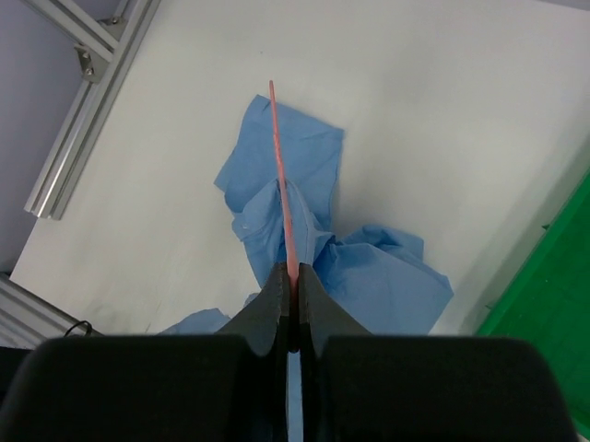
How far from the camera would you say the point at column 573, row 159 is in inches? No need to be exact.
18 inches
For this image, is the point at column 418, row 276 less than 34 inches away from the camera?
Yep
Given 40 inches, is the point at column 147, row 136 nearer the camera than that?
Yep
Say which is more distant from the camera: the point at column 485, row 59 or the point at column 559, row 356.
The point at column 485, row 59
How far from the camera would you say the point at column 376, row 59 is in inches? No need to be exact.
21 inches
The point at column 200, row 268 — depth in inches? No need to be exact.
22 inches
